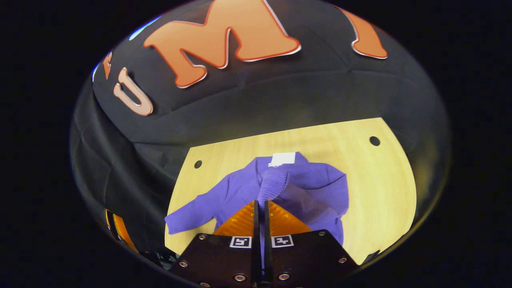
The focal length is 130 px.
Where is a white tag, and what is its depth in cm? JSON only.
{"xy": [281, 158], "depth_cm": 47.3}
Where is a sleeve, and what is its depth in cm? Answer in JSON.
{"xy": [194, 214], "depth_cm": 40.8}
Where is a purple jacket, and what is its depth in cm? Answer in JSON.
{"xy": [305, 185], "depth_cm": 37.3}
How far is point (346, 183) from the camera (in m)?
0.315
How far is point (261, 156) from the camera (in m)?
0.528
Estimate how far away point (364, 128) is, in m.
0.427
